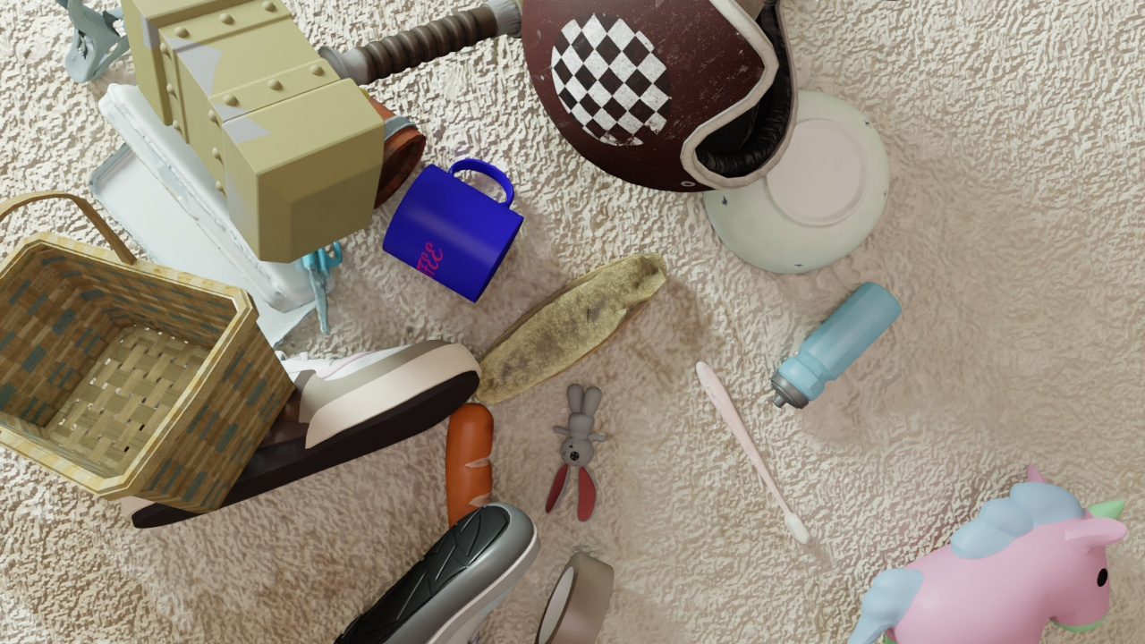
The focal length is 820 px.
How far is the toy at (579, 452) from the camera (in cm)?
69.1
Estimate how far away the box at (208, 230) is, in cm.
63.3
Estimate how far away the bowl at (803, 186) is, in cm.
66.3
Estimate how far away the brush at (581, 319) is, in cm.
67.7
